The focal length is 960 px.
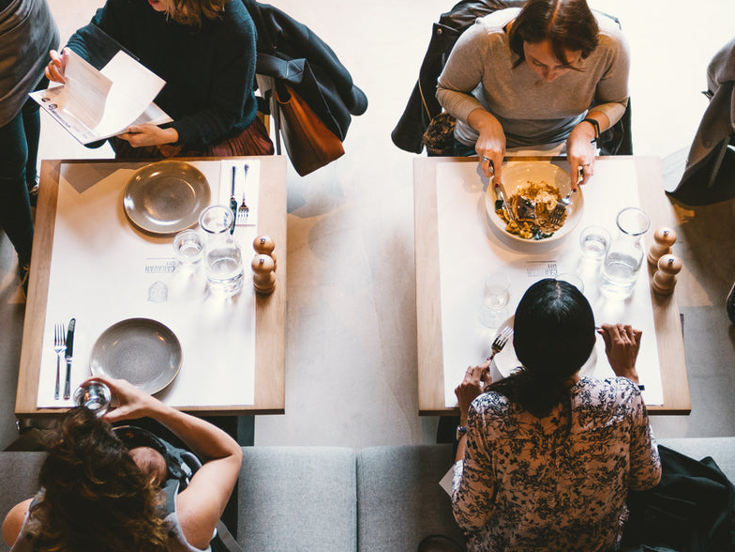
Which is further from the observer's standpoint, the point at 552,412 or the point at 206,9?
the point at 206,9

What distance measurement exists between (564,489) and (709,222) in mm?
1994

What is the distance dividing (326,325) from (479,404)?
152 centimetres

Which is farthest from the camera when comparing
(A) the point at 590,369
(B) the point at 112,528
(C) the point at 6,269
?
(C) the point at 6,269

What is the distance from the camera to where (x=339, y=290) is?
375 centimetres

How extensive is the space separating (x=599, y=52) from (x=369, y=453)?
1398 millimetres

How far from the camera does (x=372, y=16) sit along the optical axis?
14.4 feet

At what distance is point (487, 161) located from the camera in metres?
2.91

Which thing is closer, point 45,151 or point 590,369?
point 590,369

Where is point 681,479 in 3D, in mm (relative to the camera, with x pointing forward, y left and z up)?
(2623, -817, -530)

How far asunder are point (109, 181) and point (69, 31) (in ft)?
5.68

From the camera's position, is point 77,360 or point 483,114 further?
point 483,114

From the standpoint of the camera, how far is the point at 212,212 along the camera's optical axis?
2797mm

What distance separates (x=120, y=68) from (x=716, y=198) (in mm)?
2407

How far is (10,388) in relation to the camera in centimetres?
344

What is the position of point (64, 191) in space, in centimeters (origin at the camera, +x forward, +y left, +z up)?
(287, 93, 26)

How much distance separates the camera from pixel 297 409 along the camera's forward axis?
3.50 metres

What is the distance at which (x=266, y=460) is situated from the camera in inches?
112

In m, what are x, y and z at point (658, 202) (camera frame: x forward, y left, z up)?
(2.90, -0.85, 0.22)

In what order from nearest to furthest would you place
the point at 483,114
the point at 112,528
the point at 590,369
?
the point at 112,528
the point at 590,369
the point at 483,114

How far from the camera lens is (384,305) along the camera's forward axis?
372 centimetres

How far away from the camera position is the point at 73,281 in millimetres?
2703

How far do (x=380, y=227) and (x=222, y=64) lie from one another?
1.13 m
